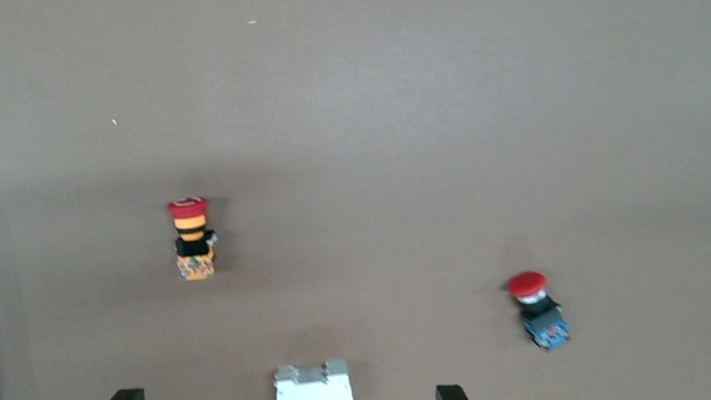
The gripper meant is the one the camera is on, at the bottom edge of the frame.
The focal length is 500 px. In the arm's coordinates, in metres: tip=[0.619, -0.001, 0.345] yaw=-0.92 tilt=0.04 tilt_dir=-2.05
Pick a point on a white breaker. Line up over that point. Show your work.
White breaker: pixel (314, 395)
Going straight down, the gripper lands at: (303, 221)
Offset right in the picture ≈ 0.009 m
Offset up in the picture ≈ -0.176 m
Picture right, in the arm's axes = (cos(yaw), sin(yaw)) = (cos(-0.92), sin(-0.92)) = (0.606, -0.796)
Picture up, in the arm's axes = (-sin(yaw), cos(yaw)) = (0.796, 0.606)
Move = offset right * picture right + offset up * picture up = 0.009 * (0.606, -0.796) + (-0.176) * (0.796, 0.606) = (-0.135, -0.114) m
Target = tip + move = (0.619, -0.001) + (-0.135, -0.114) = (0.484, -0.115) m
Distance to move = sqrt((-0.135)^2 + (-0.114)^2) = 0.177 m
Lined up already (within 0.02 m)? 0.177 >= 0.02, so no
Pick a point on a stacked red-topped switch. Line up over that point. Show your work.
Stacked red-topped switch: pixel (190, 237)
Going straight down, the gripper lands at: (303, 221)
Offset right in the picture ≈ -0.110 m
Offset up in the picture ≈ -0.009 m
Picture right, in the arm's axes = (cos(yaw), sin(yaw)) = (cos(-0.92), sin(-0.92)) = (0.606, -0.796)
Picture up, in the arm's axes = (-sin(yaw), cos(yaw)) = (0.796, 0.606)
Move = offset right * picture right + offset up * picture up = -0.110 * (0.606, -0.796) + (-0.009) * (0.796, 0.606) = (-0.074, 0.082) m
Target = tip + move = (0.619, -0.001) + (-0.074, 0.082) = (0.545, 0.081) m
Distance to move = sqrt((-0.074)^2 + 0.082^2) = 0.110 m
Lined up already (within 0.02 m)? 0.110 >= 0.02, so no
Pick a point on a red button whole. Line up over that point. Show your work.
Red button whole: pixel (538, 309)
Going straight down, the gripper lands at: (303, 221)
Offset right in the picture ≈ 0.242 m
Offset up in the picture ≈ -0.092 m
Picture right, in the arm's axes = (cos(yaw), sin(yaw)) = (cos(-0.92), sin(-0.92)) = (0.606, -0.796)
Picture up, in the arm's axes = (-sin(yaw), cos(yaw)) = (0.796, 0.606)
Move = offset right * picture right + offset up * picture up = 0.242 * (0.606, -0.796) + (-0.092) * (0.796, 0.606) = (0.073, -0.248) m
Target = tip + move = (0.619, -0.001) + (0.073, -0.248) = (0.692, -0.249) m
Distance to move = sqrt(0.073^2 + (-0.248)^2) = 0.259 m
Lined up already (within 0.02 m)? 0.259 >= 0.02, so no
